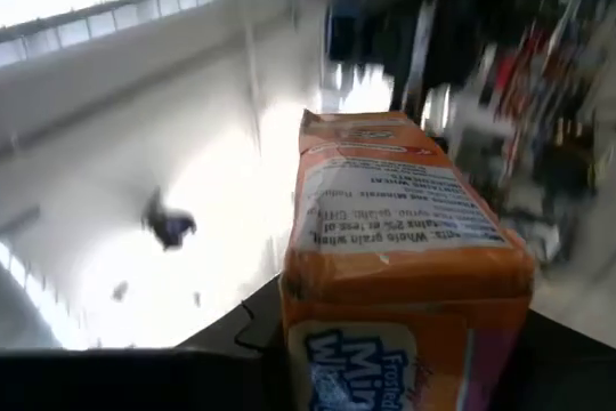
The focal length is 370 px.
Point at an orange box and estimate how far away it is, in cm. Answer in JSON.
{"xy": [396, 216], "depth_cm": 6.7}
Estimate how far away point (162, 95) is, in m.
2.35
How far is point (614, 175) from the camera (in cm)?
329.0
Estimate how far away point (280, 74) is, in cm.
291.8
